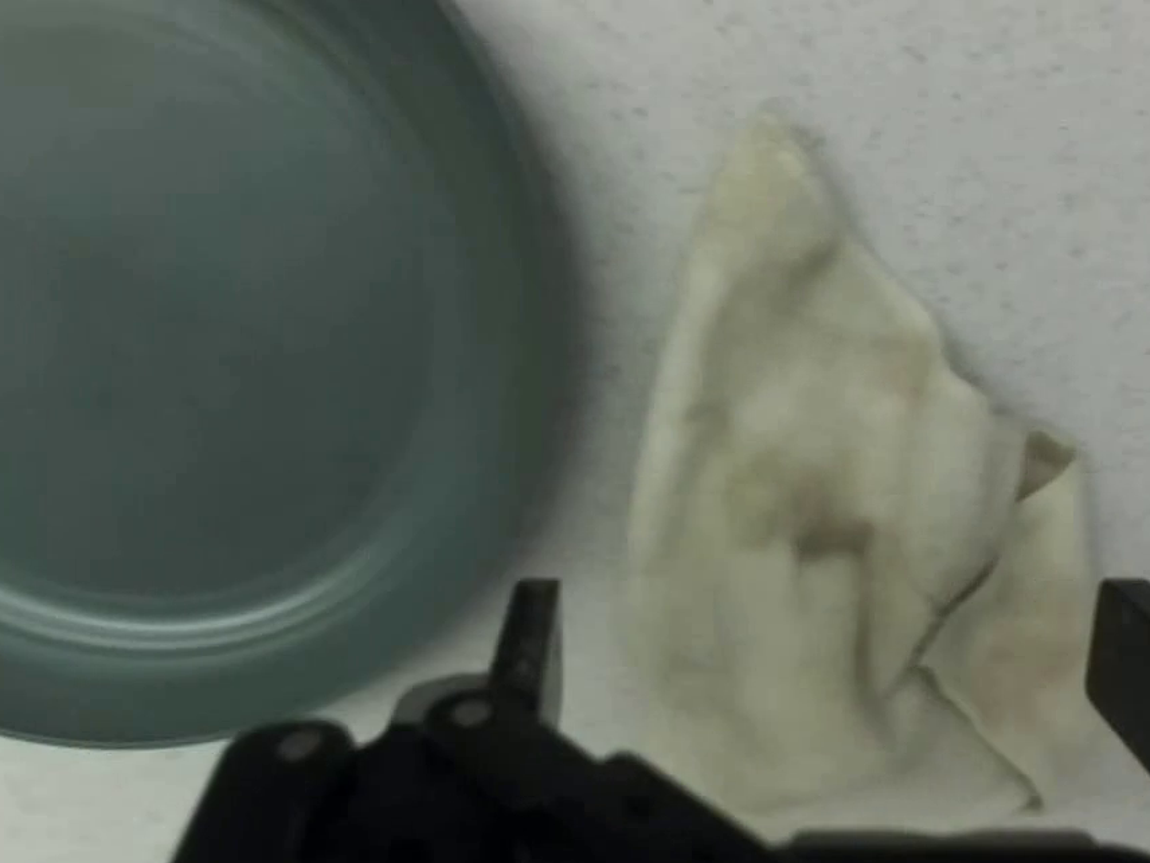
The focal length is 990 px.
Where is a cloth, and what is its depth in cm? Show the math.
Location: (801, 402)
Edge pixels: (634, 478), (1084, 466)
Span in the image = sqrt((1084 - 634)^2 + (478 - 466)^2) = 450 px
True span: about 13.4 cm
Distance = focal length * true span / span in the image = 990 * 13.4 / 450 = 29.5 cm
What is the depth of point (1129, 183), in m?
0.275
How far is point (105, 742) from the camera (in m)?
0.294
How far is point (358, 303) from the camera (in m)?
0.279
